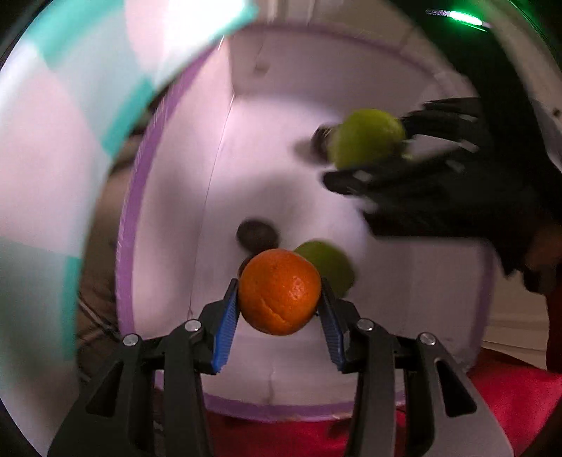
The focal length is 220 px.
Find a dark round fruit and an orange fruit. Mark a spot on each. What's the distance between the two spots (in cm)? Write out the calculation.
Dark round fruit: at (256, 235), depth: about 18.4 cm
Orange fruit: at (280, 286), depth: about 9.6 cm
Gap across the image: about 2.9 cm
Depth gap = 18.4 - 9.6 = 8.8 cm
Total distance = sqrt(gap across the image^2 + depth gap^2) = sqrt(2.9^2 + 8.8^2) = 9.3 cm
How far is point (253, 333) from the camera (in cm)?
18.9
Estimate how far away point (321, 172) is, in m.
0.231
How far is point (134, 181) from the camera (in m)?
0.098
